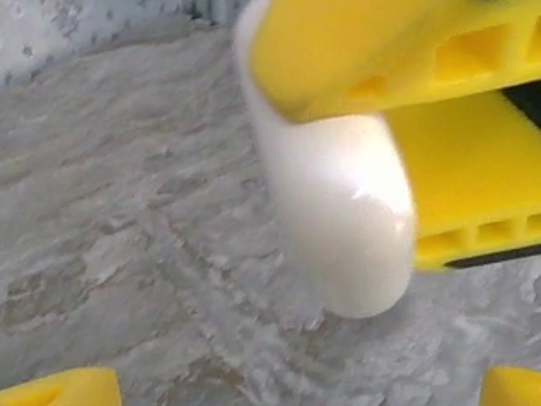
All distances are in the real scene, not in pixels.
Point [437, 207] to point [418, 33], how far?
roughly 5.7 cm
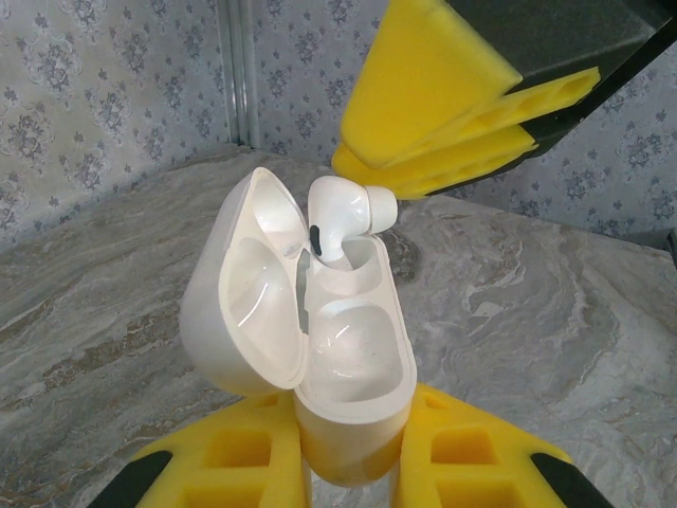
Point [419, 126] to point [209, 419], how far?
roughly 7.3 cm
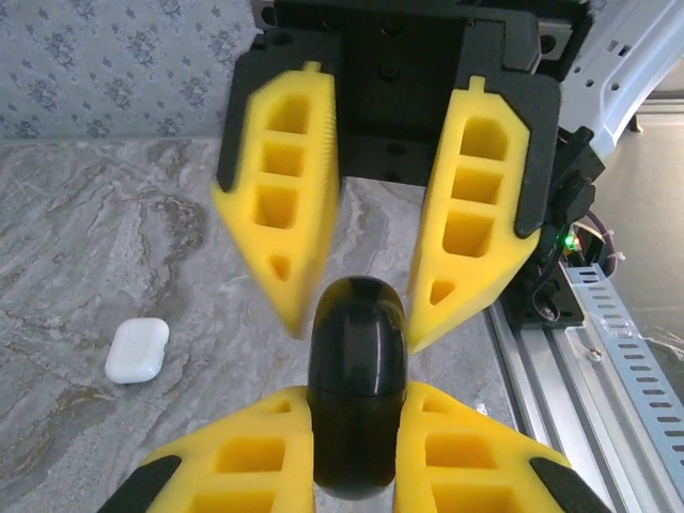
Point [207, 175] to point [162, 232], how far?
roughly 11.1 cm
